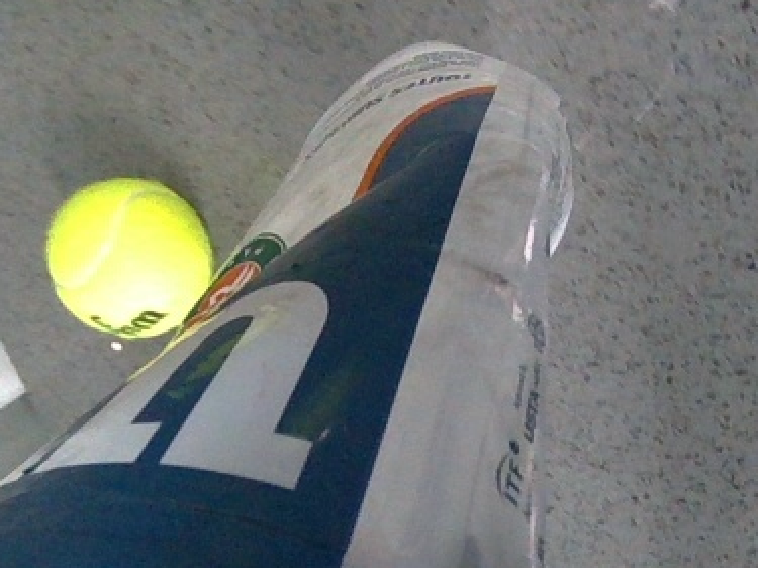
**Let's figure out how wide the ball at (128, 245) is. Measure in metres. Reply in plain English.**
The physical width of the ball at (128, 245) comes out to 0.065 m.

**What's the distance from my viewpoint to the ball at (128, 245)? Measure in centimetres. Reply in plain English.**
The range from the camera to the ball at (128, 245) is 31.8 cm.

